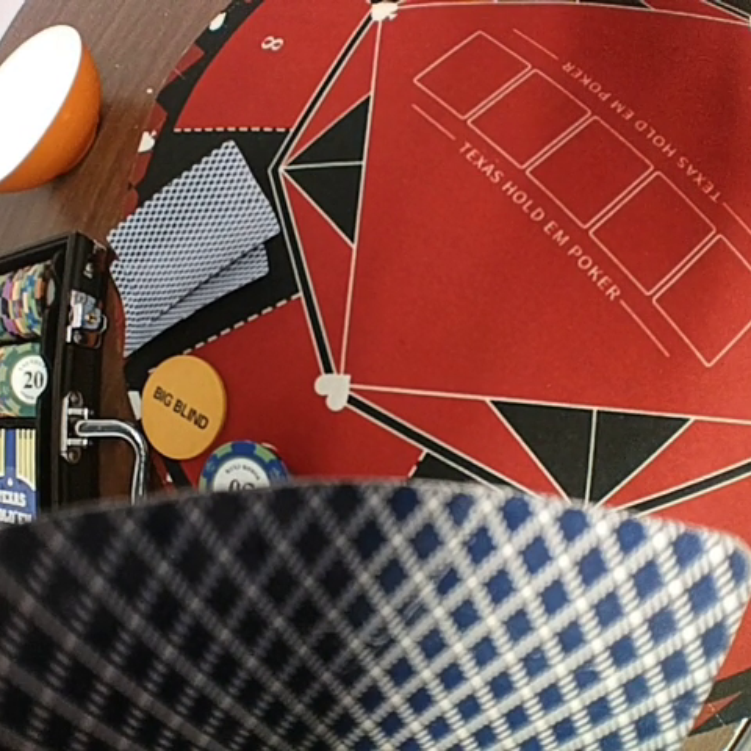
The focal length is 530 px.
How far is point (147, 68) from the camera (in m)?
0.279
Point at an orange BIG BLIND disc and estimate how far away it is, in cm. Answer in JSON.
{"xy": [185, 391], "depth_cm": 23.5}
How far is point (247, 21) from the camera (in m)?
0.256
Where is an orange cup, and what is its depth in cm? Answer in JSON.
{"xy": [28, 132], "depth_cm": 23.0}
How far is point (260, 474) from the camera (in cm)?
19.8
